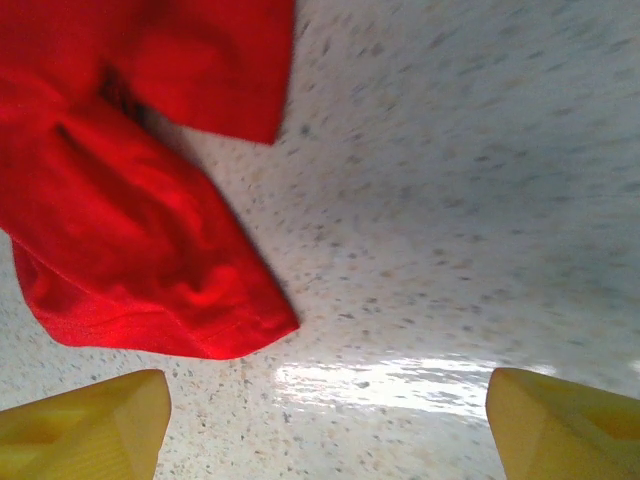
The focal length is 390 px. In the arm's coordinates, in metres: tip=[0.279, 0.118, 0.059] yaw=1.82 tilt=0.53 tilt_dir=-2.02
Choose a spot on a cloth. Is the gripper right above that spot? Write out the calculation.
Cloth: at (134, 254)
Where the gripper would land: (384, 324)
Gap right in the image ≈ -0.100 m
Gap up in the image ≈ 0.022 m
Image right, in the arm's axes = (cos(yaw), sin(yaw)) = (cos(1.82), sin(1.82)) = (-0.247, 0.969)
Image up, in the arm's axes = (-sin(yaw), cos(yaw)) = (-0.969, -0.247)
Move = gap right × image right + gap up × image up = -0.100 × (-0.247, 0.969) + 0.022 × (-0.969, -0.247) = (0.003, -0.102) m
Target = tip + move = (0.279, 0.118) + (0.003, -0.102) = (0.282, 0.016) m
Length of the move = √(0.003² + (-0.102)²) = 0.102 m
Lined up (within 0.02 m)? 0.102 ≥ 0.02, so no
